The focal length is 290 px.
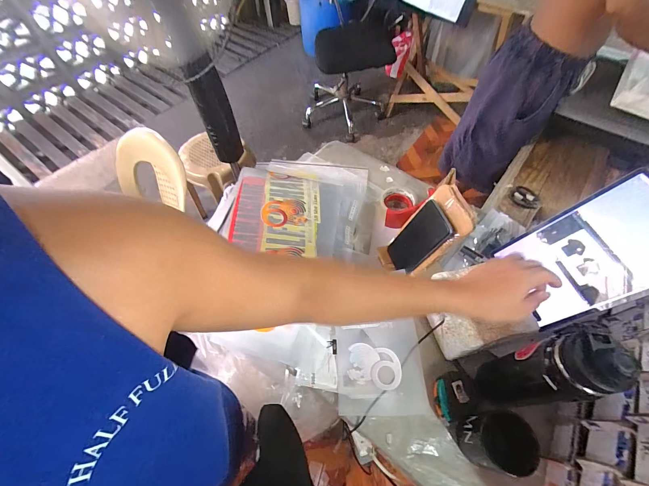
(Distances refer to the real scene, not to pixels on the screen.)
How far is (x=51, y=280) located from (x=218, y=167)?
4.416 feet

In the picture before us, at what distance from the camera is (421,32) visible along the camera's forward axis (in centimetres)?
212.5

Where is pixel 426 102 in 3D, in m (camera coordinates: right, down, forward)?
(0.781, -1.077, 2.213)

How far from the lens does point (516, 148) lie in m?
0.988

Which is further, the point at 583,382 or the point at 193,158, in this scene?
the point at 193,158

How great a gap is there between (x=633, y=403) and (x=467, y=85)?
7.808ft

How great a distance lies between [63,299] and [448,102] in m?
2.561

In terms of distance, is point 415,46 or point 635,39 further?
point 415,46

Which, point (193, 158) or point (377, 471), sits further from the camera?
point (193, 158)

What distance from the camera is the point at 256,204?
0.623 metres

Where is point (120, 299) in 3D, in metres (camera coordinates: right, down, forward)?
(-0.118, 0.033, 0.168)

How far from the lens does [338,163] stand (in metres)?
0.903

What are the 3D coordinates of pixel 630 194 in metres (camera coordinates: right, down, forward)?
(0.493, -0.079, 0.466)

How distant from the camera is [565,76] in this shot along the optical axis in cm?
81.0

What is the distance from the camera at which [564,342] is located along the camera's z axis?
37.3cm

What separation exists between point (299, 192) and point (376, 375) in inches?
16.44

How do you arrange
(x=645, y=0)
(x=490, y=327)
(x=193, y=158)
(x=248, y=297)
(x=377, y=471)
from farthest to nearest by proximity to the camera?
(x=193, y=158)
(x=377, y=471)
(x=645, y=0)
(x=490, y=327)
(x=248, y=297)

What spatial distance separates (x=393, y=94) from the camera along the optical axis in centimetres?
236.8

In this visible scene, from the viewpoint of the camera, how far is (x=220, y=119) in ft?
2.636

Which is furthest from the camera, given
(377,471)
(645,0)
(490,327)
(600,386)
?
(377,471)

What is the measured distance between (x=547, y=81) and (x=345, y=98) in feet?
5.824

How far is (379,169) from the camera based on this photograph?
2.898 feet

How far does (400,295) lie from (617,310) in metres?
0.423
